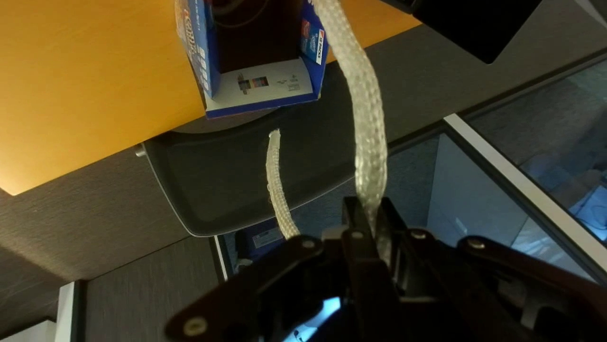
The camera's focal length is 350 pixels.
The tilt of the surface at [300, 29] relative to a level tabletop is 89 degrees.
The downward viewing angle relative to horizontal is 40 degrees.
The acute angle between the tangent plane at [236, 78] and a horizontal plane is 72 degrees.
